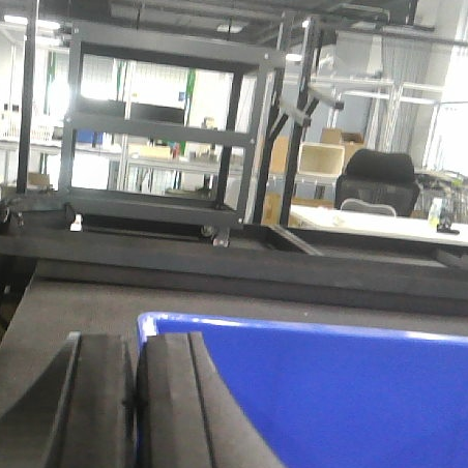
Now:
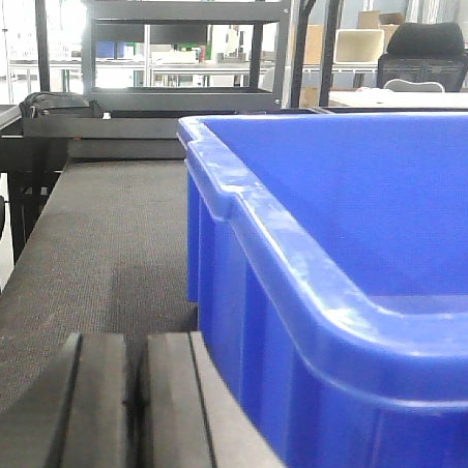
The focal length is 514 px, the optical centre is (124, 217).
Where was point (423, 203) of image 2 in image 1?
[352, 408]
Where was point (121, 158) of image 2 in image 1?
[87, 283]
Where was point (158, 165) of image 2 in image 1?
[122, 294]
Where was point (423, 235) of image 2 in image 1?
[351, 436]
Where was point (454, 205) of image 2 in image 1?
[378, 412]
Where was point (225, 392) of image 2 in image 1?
on the gripper
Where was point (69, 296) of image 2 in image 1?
out of view
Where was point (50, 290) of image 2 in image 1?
out of view
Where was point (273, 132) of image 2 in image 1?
[222, 331]
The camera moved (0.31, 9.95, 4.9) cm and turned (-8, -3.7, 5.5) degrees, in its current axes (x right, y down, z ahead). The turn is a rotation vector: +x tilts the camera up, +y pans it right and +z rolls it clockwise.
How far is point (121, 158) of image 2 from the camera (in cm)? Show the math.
Match in image 1: (87, 283)
Lens distortion: small
Without the rotation = (87, 283) rotated by (8, 3.7, -5.5) degrees = (123, 213)
Shift in y = 213 − 158 = 55 px
Pixels from centre = 213 − 217 = -4 px
Depth = (focal length × move down − pixels from centre × move ahead) / shift = (514 × 9.95 − (-4) × 4.9) / 55 = (5114.3 − (-19.6)) / 55 = 5133.9 / 55 = 93.3 cm
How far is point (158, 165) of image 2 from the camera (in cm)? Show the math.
Match in image 1: (122, 294)
Lens distortion: small
Without the rotation = (122, 294) rotated by (8, 3.7, -5.5) degrees = (159, 220)
Shift in y = 220 − 165 = 55 px
Pixels from centre = 220 − 217 = 3 px
Depth = (focal length × move down − pixels from centre × move ahead) / shift = (514 × 9.95 − 3 × 4.9) / 55 = (5114.3 − 14.7) / 55 = 5099.6 / 55 = 92.7 cm
